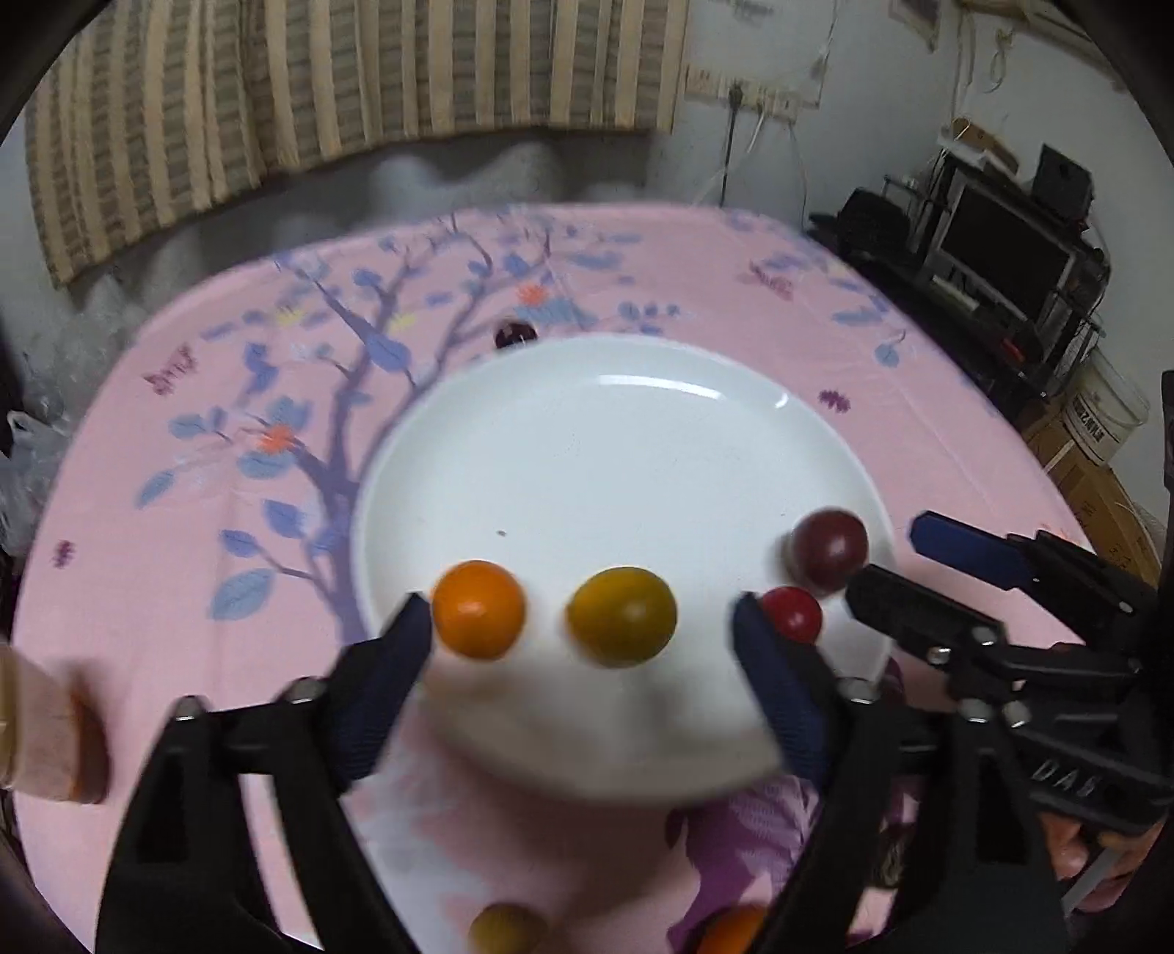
Find the true width of the yellow-green cherry tomato seen at (622, 615). No need to be exact. Reply in plain English.
Answer: Just about 4 centimetres.
Tell me which of the round white ceramic plate seen at (624, 456) and the yellow-green cherry tomato seen at (622, 615) sits nearer to the lens. Reply in plain English.
Answer: That would be the yellow-green cherry tomato.
Tell me the distance from the viewpoint to the round orange cherry tomato seen at (479, 610). No need to be exact. Reply in plain English.
Answer: The depth is 15 centimetres.
